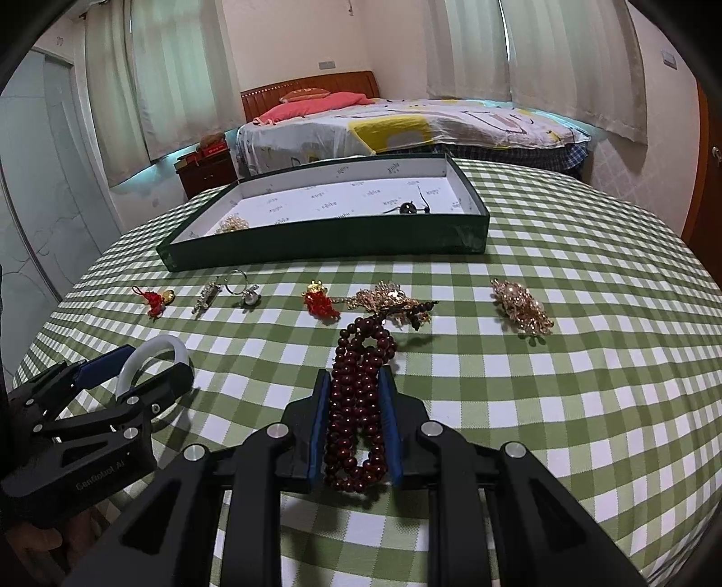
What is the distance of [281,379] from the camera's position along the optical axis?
0.146m

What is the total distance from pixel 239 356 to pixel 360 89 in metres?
3.002

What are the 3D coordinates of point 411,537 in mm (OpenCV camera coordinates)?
(23, 89, 79)

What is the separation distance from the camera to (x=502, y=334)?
14.4 centimetres

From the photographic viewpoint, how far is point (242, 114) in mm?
1777

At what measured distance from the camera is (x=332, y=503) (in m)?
0.095

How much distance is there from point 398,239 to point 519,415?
0.149 meters

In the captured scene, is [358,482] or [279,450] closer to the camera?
[279,450]

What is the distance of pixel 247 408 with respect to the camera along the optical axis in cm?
13.5

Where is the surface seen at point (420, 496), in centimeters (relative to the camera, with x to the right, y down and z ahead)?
(2.8, 7.6, 9.2)

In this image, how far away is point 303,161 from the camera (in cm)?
80.2

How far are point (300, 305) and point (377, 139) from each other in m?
0.527

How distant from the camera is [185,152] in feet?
5.864

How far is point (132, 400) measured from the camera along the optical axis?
93 millimetres

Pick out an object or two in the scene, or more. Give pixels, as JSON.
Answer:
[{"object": "dark red bead string", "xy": [361, 407]}]

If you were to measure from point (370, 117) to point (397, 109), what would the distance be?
14.50 inches

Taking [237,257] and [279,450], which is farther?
[237,257]

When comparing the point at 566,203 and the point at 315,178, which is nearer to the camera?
the point at 566,203
